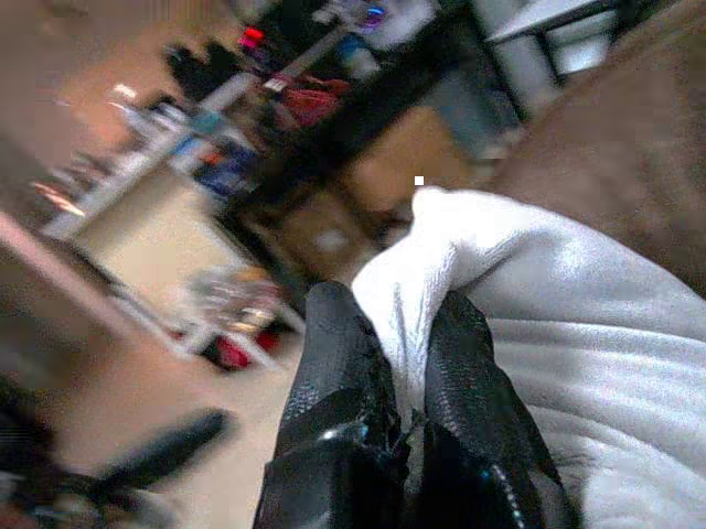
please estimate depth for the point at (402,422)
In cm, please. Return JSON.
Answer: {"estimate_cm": 6.5}
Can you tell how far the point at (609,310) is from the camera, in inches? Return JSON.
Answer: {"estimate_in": 3.9}
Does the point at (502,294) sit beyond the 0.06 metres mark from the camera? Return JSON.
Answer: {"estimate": true}
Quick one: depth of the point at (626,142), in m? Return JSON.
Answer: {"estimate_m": 0.531}
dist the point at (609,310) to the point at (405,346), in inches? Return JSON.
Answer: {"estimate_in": 2.2}
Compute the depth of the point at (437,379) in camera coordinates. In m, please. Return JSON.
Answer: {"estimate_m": 0.065}
